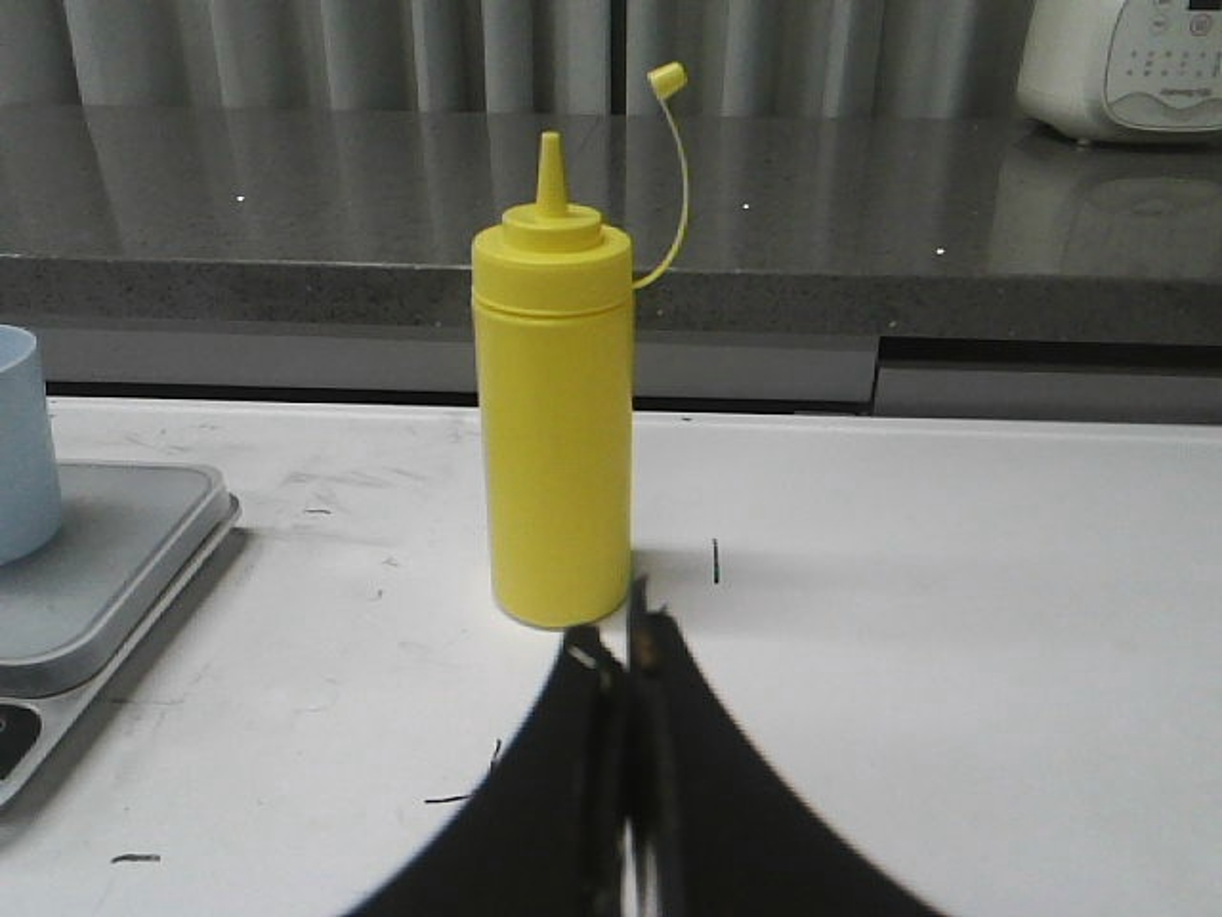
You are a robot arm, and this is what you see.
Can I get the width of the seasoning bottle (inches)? 2.3 inches, roughly.
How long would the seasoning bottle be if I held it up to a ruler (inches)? around 7.9 inches
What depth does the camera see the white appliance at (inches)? 32.5 inches from the camera.
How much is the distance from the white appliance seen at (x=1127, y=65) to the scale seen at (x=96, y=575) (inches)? Somewhere around 34.7 inches.
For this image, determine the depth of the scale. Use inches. Looks like 15.1 inches.
